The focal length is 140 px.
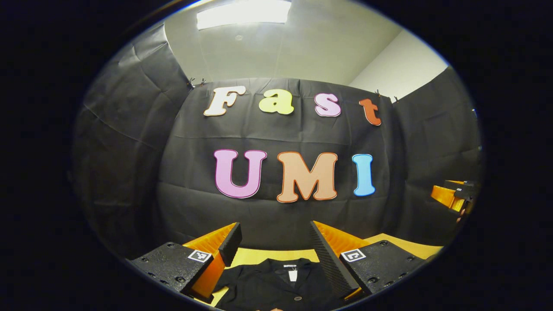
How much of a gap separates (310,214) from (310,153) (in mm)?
374

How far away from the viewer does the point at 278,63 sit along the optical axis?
5.372 ft

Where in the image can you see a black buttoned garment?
[276,283]

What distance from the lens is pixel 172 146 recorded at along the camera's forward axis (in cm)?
72.3

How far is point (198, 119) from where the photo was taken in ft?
2.642

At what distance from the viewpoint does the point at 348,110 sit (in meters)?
0.775

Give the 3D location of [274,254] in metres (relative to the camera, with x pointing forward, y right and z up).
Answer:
(0.525, -0.007, -0.555)

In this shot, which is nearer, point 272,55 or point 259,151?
point 259,151

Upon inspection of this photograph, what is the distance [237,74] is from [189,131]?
5.975 feet

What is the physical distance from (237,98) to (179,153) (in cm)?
57.5

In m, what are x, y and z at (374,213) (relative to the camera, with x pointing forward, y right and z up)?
(0.596, 0.586, -0.384)

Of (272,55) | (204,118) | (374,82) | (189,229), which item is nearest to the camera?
(189,229)

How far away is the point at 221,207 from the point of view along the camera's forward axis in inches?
25.21

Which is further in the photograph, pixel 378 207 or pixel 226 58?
pixel 226 58

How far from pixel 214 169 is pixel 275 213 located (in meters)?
0.430

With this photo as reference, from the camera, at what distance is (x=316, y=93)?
2.738 feet

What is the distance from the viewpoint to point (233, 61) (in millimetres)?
1578

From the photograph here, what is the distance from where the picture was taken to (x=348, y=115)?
2.501 ft

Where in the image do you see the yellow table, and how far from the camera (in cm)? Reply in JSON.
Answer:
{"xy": [255, 255], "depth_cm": 49.2}
